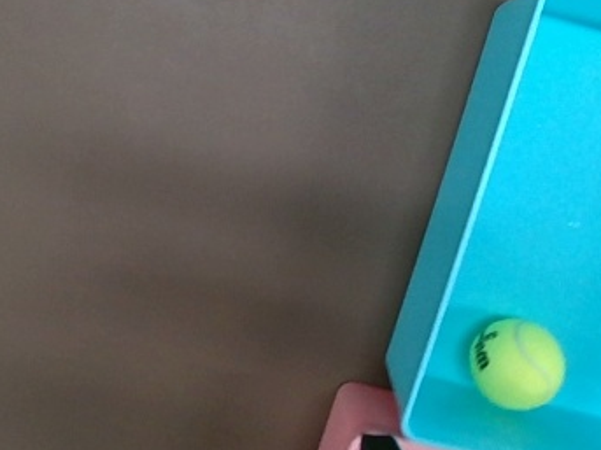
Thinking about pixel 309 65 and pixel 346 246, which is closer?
pixel 309 65

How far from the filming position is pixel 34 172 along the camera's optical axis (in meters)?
0.509

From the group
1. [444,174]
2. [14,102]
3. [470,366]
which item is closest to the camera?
[14,102]

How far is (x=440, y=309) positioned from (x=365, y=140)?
0.466ft

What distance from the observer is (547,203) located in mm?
557

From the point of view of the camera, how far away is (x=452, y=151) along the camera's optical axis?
0.541 m

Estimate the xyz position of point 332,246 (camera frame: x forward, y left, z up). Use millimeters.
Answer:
(548, -23, -16)

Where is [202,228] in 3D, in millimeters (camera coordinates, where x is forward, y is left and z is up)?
(533, 78, -3)

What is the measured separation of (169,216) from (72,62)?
14.0 cm

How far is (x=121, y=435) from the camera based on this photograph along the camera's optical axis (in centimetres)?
56.6

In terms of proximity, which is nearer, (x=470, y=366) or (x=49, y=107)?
(x=49, y=107)

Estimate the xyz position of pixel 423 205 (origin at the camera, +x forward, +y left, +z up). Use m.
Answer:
(0.549, -0.094, 0.016)

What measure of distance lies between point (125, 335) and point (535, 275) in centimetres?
33.4

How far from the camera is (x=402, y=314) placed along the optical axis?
1.840ft

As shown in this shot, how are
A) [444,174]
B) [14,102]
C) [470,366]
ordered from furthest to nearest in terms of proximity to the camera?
[470,366], [444,174], [14,102]

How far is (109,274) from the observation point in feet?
1.751

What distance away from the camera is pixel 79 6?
486 millimetres

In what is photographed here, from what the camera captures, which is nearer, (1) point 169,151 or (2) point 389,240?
(1) point 169,151

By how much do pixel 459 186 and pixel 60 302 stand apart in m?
0.322

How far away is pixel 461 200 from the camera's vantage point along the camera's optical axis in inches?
19.02

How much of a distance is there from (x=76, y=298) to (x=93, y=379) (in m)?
0.072

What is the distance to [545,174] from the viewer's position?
0.552 m

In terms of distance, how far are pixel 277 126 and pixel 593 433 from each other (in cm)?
35.0
